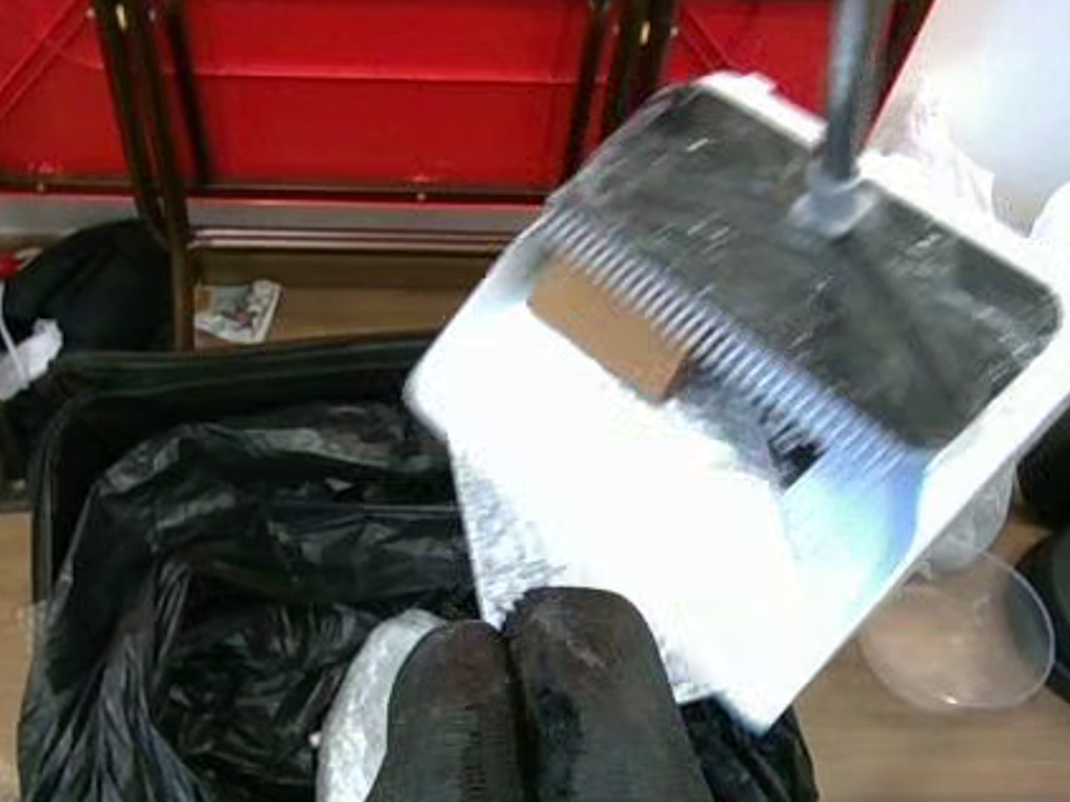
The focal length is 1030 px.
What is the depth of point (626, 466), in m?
0.512
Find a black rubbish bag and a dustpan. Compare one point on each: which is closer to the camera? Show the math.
Black rubbish bag: at (246, 545), depth ≈ 76.1 cm
Dustpan: at (868, 347), depth ≈ 42.7 cm
Compare the depths: 42.7 < 76.1
Closer: dustpan
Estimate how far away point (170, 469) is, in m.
0.745
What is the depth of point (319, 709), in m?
0.805
